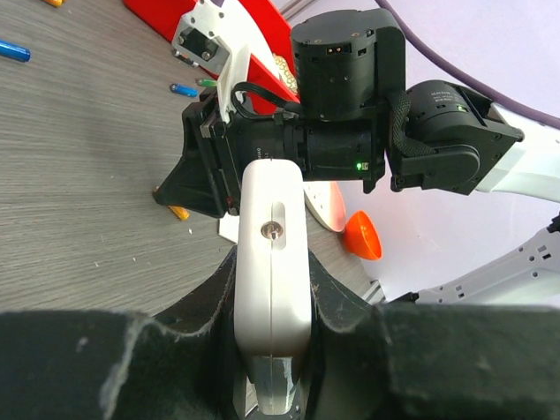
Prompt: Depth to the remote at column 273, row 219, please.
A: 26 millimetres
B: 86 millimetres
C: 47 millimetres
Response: B: 86 millimetres

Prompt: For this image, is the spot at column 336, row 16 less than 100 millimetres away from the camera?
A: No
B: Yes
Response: A: No

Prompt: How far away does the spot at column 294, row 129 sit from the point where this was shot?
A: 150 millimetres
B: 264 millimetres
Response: B: 264 millimetres

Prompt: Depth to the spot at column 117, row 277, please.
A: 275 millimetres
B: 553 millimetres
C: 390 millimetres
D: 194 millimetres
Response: A: 275 millimetres

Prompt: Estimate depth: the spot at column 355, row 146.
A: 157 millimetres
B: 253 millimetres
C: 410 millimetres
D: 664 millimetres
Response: B: 253 millimetres

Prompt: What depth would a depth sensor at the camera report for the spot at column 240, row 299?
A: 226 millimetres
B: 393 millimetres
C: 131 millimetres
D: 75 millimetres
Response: D: 75 millimetres

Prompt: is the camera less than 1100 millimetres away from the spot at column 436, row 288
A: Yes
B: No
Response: A: Yes

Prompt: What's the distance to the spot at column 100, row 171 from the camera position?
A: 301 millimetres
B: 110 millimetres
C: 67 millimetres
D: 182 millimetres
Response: A: 301 millimetres

